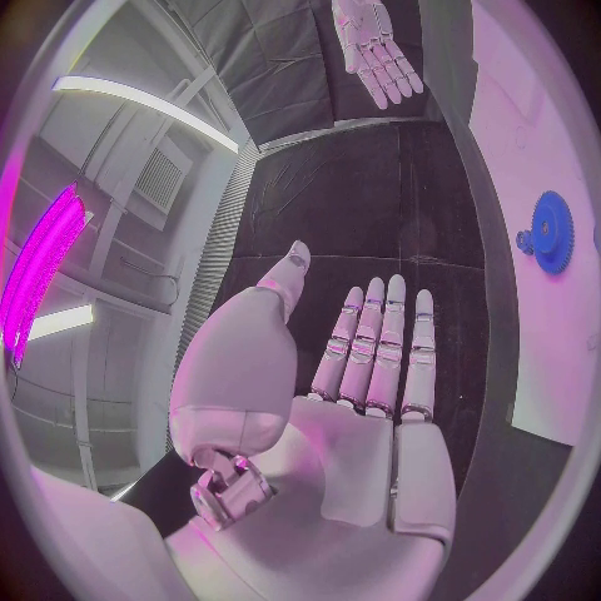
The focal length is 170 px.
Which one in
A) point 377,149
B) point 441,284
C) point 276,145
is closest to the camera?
point 441,284

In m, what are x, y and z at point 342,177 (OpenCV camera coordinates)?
(0.210, -0.541, 0.816)

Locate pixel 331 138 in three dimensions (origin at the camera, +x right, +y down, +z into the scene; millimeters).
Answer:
(184, -876, 933)

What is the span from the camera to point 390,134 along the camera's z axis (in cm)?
73.9

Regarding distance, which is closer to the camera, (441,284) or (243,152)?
(441,284)

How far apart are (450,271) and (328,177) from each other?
2.373ft

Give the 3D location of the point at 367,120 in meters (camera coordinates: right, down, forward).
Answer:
(0.423, -0.962, 0.839)

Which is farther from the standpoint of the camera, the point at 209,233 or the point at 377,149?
the point at 209,233

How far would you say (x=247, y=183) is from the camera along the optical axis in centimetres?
121.4

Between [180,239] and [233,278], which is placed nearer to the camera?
[233,278]

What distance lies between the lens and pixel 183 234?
1.402 metres

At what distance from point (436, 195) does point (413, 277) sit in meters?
0.350

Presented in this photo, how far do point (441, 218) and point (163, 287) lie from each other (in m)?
2.088

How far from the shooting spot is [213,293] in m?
1.030

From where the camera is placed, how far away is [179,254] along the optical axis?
133.6 cm

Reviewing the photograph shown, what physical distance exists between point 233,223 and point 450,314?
1341 millimetres

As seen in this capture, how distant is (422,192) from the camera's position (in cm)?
60.6

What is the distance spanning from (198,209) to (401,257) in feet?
5.779

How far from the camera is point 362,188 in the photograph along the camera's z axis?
0.750 m

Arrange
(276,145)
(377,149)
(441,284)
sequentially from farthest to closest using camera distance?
1. (276,145)
2. (377,149)
3. (441,284)

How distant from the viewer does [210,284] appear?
106.7 cm

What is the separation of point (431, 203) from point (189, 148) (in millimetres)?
2389

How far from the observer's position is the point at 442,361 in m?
0.489
